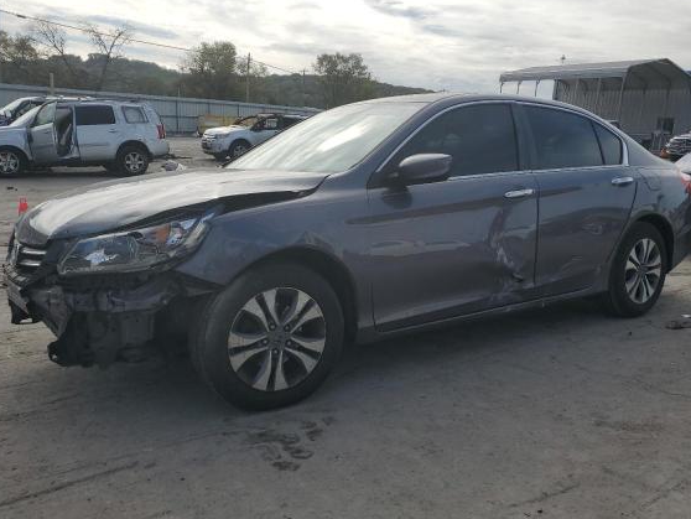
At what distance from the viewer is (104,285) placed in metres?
3.24

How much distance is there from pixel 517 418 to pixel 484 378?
574mm

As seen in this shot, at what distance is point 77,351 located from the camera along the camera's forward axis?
3.28 meters

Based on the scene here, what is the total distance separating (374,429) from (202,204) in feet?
4.57

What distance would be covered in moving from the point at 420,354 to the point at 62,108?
14.3 m

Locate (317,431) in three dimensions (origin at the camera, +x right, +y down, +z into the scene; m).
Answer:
(-0.14, 0.84, 3.38)

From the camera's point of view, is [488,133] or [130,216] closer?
[130,216]

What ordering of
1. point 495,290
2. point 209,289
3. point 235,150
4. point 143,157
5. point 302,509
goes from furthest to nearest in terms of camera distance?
point 235,150, point 143,157, point 495,290, point 209,289, point 302,509

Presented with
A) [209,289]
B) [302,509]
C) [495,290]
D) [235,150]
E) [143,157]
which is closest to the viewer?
[302,509]

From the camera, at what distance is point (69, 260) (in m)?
3.30

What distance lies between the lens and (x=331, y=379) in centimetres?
408

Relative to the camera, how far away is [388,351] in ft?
15.2

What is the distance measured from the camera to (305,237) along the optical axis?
354cm

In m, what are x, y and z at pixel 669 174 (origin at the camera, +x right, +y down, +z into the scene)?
(2.67, -0.70, 5.72)

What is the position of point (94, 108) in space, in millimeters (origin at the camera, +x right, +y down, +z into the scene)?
(-6045, -3641, 16709)

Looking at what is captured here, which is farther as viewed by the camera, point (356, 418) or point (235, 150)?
point (235, 150)

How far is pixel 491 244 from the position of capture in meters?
4.33

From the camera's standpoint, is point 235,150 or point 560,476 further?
point 235,150

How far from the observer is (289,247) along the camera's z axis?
3492 mm

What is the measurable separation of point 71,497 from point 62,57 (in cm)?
6592

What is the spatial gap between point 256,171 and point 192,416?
1.60 m

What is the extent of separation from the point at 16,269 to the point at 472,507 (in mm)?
2614

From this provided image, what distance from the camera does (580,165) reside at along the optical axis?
5053 millimetres
